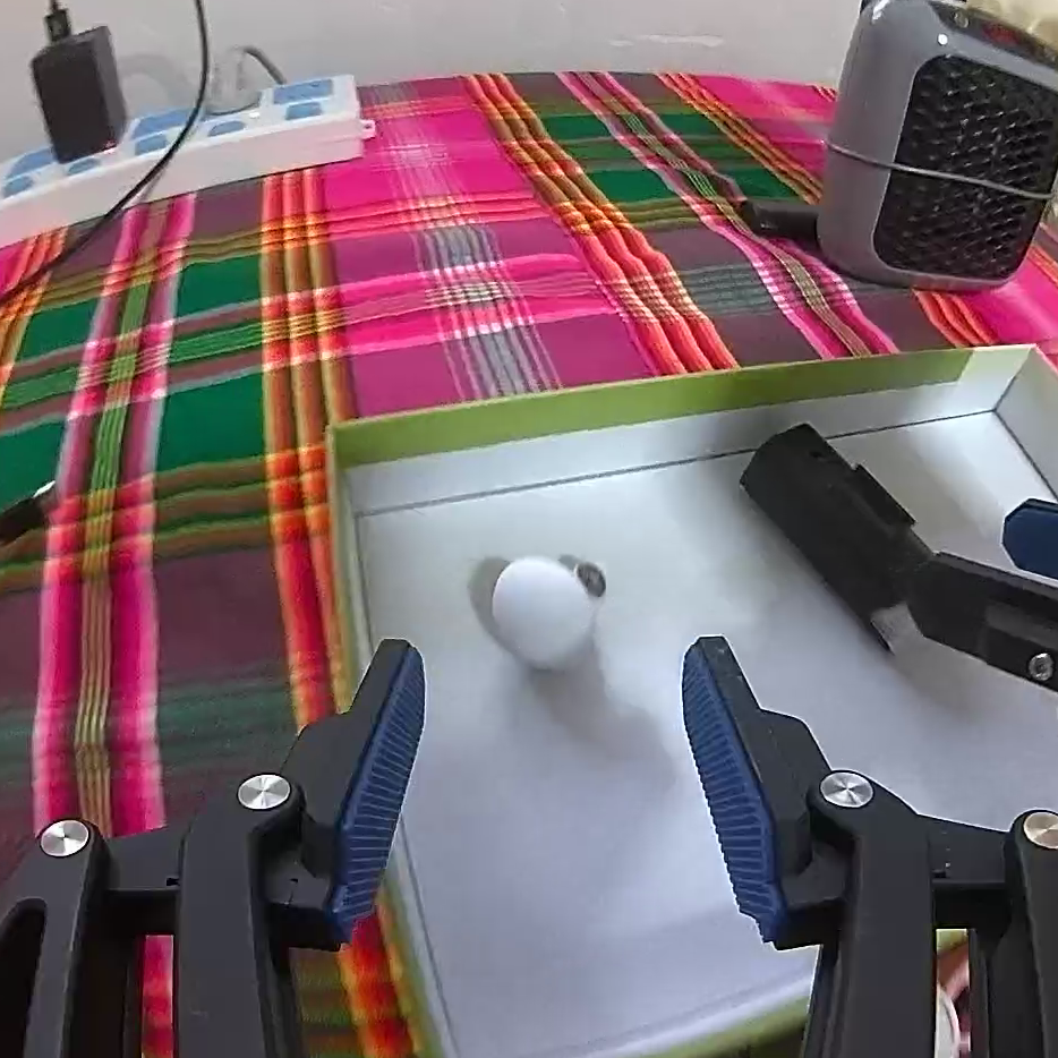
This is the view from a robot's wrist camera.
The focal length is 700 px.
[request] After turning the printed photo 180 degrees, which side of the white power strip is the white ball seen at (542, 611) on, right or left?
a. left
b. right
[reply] a
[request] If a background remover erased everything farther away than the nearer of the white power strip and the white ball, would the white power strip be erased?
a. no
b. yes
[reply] b
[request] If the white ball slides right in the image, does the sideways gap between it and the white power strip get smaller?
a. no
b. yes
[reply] a
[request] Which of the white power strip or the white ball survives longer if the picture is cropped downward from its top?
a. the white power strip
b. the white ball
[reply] b
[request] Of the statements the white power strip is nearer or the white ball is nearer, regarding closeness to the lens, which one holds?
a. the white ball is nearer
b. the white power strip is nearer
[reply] a
